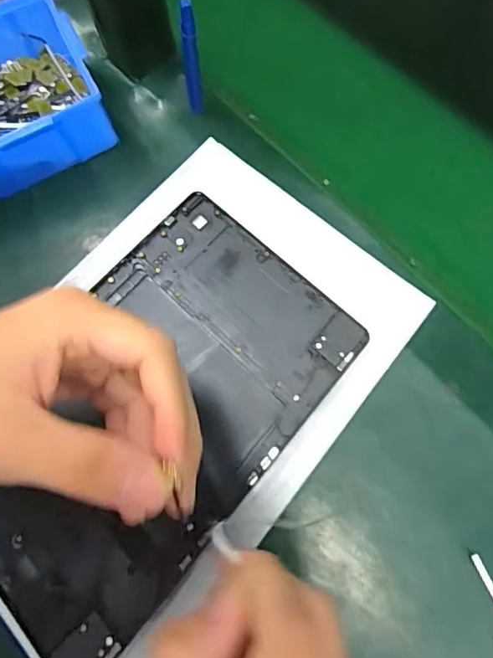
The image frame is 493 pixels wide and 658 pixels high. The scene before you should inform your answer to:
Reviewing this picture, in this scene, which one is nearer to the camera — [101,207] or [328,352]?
[328,352]

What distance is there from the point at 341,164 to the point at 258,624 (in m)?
0.276

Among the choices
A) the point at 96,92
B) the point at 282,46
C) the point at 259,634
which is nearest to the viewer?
the point at 259,634

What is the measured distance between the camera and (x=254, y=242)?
13.33 inches

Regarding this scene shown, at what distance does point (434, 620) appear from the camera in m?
0.299

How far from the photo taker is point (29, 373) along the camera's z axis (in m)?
0.202

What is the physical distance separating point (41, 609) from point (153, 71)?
0.353m

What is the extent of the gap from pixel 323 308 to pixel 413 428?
0.278 ft

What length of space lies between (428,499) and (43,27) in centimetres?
41.8

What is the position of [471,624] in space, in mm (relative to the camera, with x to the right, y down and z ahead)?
(113, 138, 298)

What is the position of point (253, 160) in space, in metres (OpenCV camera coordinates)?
(0.005, -0.130, 0.351)

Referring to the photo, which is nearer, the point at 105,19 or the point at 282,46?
the point at 105,19

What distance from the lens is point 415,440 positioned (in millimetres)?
314

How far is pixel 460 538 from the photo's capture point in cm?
30.5

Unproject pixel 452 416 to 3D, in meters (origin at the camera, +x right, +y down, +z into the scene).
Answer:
(0.120, 0.043, 0.314)

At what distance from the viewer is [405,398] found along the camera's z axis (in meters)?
0.318

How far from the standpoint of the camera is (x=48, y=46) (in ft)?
1.166

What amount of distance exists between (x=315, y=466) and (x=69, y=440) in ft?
0.526

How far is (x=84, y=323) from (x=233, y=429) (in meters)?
0.138

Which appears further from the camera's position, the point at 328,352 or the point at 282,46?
the point at 282,46

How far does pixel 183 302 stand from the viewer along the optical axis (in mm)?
333

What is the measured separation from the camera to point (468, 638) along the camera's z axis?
0.297 m

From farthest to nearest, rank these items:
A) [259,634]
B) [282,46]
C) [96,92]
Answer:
[282,46] → [96,92] → [259,634]
